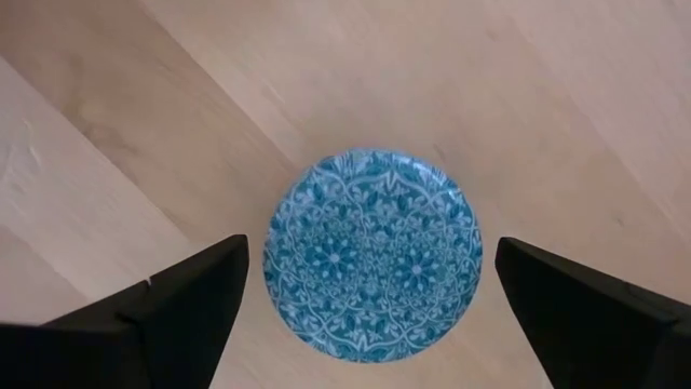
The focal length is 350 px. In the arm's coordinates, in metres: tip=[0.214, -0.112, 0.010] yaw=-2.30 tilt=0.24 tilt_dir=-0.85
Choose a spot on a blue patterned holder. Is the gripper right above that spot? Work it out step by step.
Blue patterned holder: pixel (371, 254)
Going straight down, the gripper lands at: (378, 254)
Gap right in the picture ≈ -0.003 m
Gap up in the picture ≈ 0.004 m
Picture right, in the arm's axes = (cos(yaw), sin(yaw)) = (cos(-2.30), sin(-2.30)) = (-0.666, -0.746)
Picture up, in the arm's axes = (-sin(yaw), cos(yaw)) = (0.746, -0.666)
Move = gap right · picture right + gap up · picture up = -0.003 · (-0.666, -0.746) + 0.004 · (0.746, -0.666) = (0.005, 0.000) m
Target = tip + move = (0.214, -0.112) + (0.005, 0.000) = (0.219, -0.112) m
Distance to move = √(0.005² + 0.000²) = 0.005 m
Lined up (within 0.02 m)? 0.005 < 0.02, so yes
